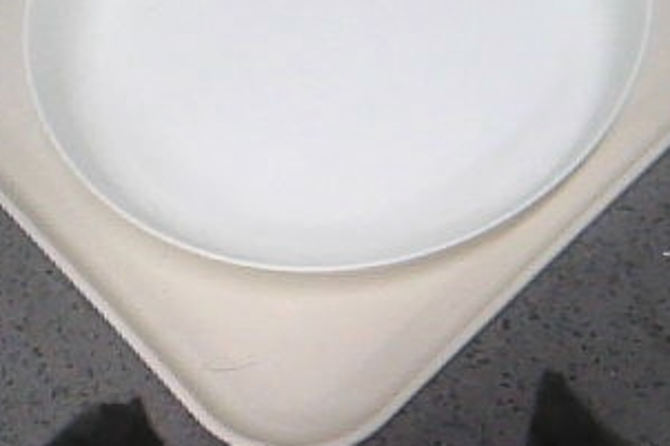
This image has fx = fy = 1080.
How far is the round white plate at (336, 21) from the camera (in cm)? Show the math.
Physical size ≈ 18.5 cm
Edge pixels: (27, 16), (648, 16)
Apparent size = 648 − 27 = 621 px
Distance = focal length × physical size ÷ apparent size = 1080 × 18.5 ÷ 621 = 32.2 cm
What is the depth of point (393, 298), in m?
0.30
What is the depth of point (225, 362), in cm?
29.3
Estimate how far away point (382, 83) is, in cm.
32.6
